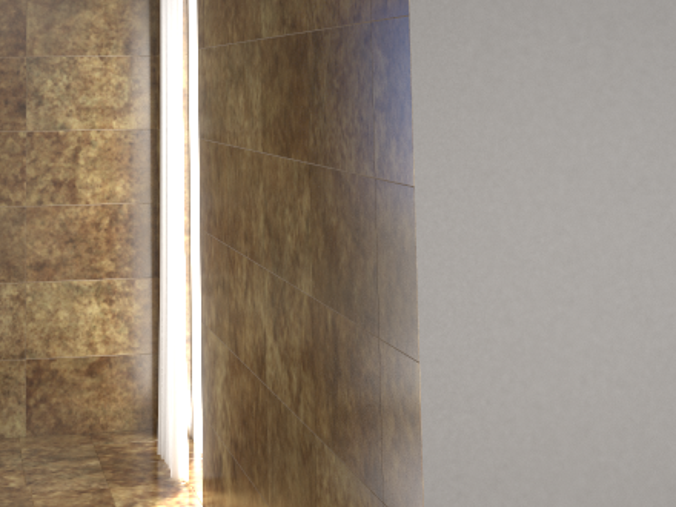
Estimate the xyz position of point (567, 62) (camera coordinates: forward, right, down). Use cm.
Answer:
(291, 50, -41)

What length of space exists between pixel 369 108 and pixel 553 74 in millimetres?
444

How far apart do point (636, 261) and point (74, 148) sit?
3929mm

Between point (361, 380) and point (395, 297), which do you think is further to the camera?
point (361, 380)

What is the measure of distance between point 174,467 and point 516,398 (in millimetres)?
3089

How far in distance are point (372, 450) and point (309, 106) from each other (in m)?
0.92

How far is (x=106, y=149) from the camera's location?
21.1 feet

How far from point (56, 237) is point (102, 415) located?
869 millimetres

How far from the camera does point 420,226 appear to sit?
2.86 metres

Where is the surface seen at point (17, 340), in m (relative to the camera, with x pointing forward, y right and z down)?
(6.44, -1.52, 0.41)

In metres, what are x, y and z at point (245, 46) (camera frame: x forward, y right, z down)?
(4.41, -0.31, -0.68)

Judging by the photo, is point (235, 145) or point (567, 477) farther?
point (235, 145)

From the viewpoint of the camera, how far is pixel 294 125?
3.81 metres

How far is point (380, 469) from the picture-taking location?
320 centimetres

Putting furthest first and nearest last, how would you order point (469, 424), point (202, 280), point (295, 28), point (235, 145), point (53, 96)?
point (53, 96)
point (202, 280)
point (235, 145)
point (295, 28)
point (469, 424)

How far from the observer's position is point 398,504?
3083mm

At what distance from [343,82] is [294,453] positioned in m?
1.20

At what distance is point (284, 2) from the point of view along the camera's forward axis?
3.85 metres

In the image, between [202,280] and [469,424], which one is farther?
[202,280]

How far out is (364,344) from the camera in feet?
10.7

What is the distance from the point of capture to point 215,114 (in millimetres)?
4966

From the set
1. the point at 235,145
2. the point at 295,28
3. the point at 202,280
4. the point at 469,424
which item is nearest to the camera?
the point at 469,424

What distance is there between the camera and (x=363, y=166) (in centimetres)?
318
